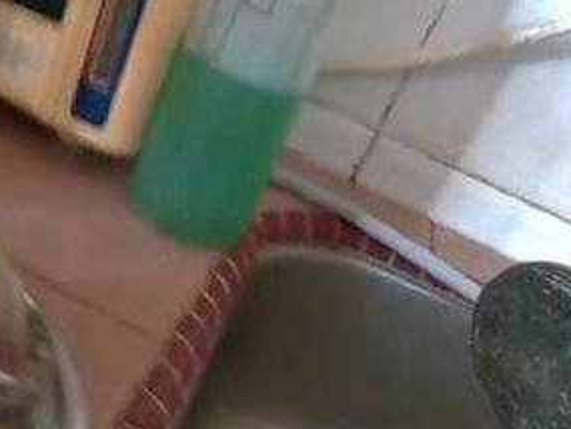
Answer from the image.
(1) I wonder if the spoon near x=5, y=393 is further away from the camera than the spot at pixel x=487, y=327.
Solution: yes
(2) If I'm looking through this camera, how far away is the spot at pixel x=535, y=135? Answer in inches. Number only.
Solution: 20.0
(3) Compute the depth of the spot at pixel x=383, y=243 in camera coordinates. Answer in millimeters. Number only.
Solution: 461
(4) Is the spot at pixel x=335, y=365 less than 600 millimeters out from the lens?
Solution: yes
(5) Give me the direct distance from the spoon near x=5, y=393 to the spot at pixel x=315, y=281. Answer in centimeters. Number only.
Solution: 27.6
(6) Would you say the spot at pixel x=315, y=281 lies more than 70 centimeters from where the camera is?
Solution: no
